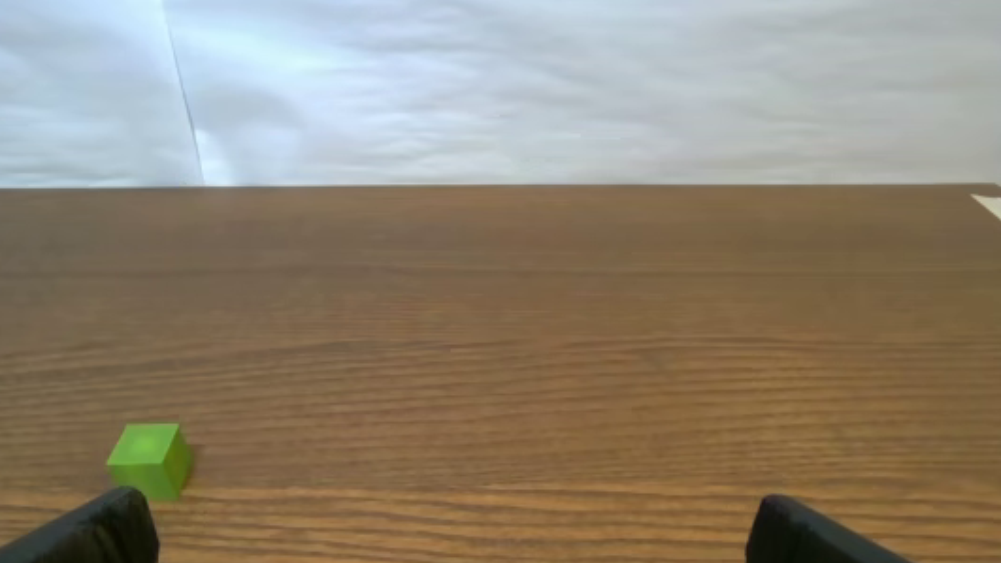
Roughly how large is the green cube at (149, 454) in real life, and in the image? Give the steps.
Physical span ≈ 3.6 cm
Edge pixels: (149, 424), (149, 499)
Span in pixels = 499 − 424 = 75 px
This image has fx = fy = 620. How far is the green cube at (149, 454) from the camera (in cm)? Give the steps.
Distance = focal length × physical span / span in pixels = 620 × 3.6 / 75 = 29.8 cm
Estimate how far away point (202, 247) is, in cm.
51.2
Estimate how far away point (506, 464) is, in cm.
31.8
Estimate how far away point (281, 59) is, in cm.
55.0
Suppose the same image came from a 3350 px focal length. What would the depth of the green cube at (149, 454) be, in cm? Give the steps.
Distance = focal length × physical span / span in pixels = 3350 × 3.6 / 75 = 160.8 cm
